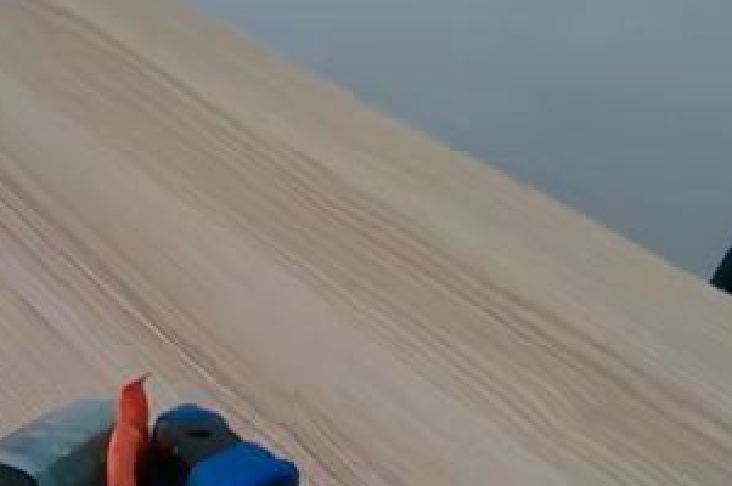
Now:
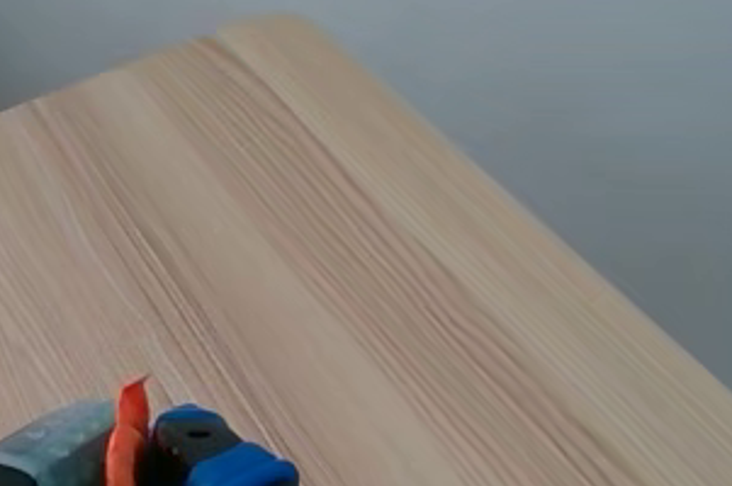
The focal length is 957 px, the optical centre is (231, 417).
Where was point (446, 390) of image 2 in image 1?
[350, 271]
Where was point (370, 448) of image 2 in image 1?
[280, 331]
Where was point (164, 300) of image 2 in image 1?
[12, 217]
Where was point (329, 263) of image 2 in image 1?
[195, 172]
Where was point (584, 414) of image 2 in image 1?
[501, 279]
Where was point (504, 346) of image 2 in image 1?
[401, 228]
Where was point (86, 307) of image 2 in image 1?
out of view
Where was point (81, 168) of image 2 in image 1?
out of view
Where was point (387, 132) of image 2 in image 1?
[232, 61]
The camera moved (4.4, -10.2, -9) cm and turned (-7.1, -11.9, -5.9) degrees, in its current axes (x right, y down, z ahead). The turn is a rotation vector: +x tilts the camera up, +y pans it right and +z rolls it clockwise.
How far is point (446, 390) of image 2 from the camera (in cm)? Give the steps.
Same point in image 1: (350, 271)
Lens distortion: small
Without the rotation = (350, 271) rotated by (7.1, 11.9, 5.9) degrees = (589, 160)
Disparity in y = 160 − 390 = -230 px
Pixels from centre = 160 − 417 = -257 px
Depth = (focal length × move down − pixels from centre × move ahead) / disparity = (957 × (-10.2) − (-257) × (-9)) / (-230) = (-9761.4 − 2313) / (-230) = -12074.4 / (-230) = 52.5 cm
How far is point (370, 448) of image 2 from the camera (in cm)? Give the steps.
Same point in image 1: (280, 331)
Lens distortion: small
Without the rotation = (280, 331) rotated by (7.1, 11.9, 5.9) degrees = (503, 221)
Disparity in y = 221 − 448 = -227 px
Pixels from centre = 221 − 417 = -196 px
Depth = (focal length × move down − pixels from centre × move ahead) / disparity = (957 × (-10.2) − (-196) × (-9)) / (-227) = (-9761.4 − 1764) / (-227) = -11525.4 / (-227) = 50.8 cm
